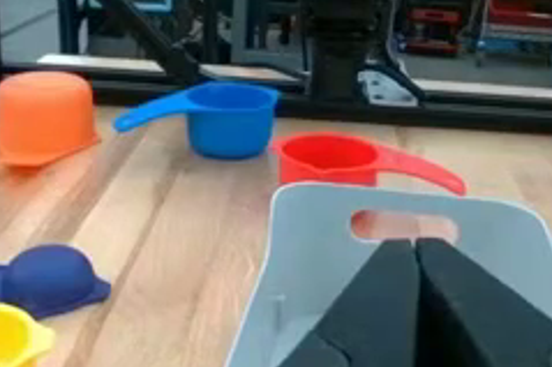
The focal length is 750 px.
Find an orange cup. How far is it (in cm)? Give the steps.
Pixel: (42, 100)
Edges: (47, 72), (47, 162)
Span in pixels = 162 - 72 = 90 px
Real span ≈ 7.5 cm
Depth = focal length * real span / span in pixels = 750 * 7.5 / 90 = 62.5 cm
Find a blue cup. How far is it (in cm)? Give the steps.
Pixel: (227, 109)
Edges: (127, 111), (271, 125)
Span in pixels = sqrt((271 - 127)^2 + (125 - 111)^2) = 145 px
Real span ≈ 11.8 cm
Depth = focal length * real span / span in pixels = 750 * 11.8 / 145 = 61.0 cm
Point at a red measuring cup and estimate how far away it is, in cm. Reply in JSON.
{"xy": [324, 158], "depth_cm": 55.4}
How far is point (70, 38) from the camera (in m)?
2.726
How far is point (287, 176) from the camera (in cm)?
52.5
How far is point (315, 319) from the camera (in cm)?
40.5
